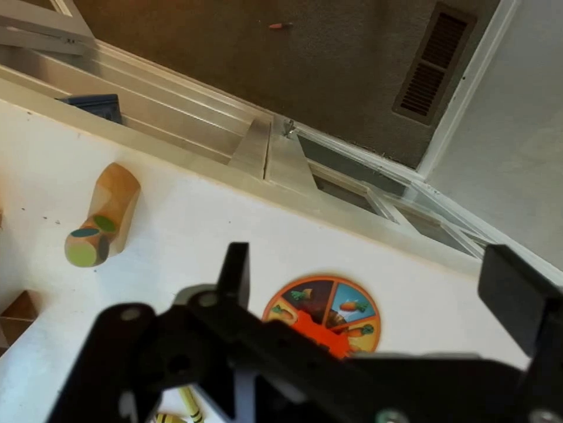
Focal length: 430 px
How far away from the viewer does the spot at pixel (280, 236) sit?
320 mm.
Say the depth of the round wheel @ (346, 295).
335 mm.
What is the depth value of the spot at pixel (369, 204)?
609 mm.
